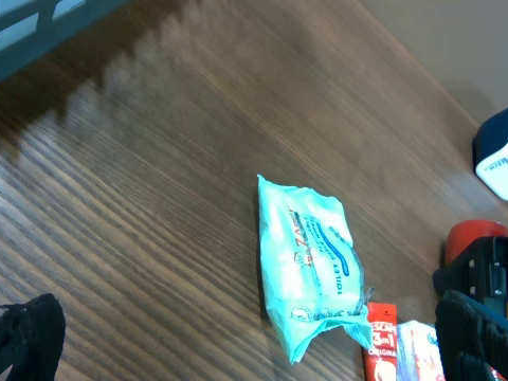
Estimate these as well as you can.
Input: What distance is the teal packet at pixel (316, 297) from the camera at?
A: 201 millimetres
B: 479 millimetres
C: 310 millimetres
D: 130 millimetres
Output: A: 201 millimetres
Input: which way to nudge the arm for the teal packet at pixel (316, 297), left or right
A: right
B: left
Output: A: right
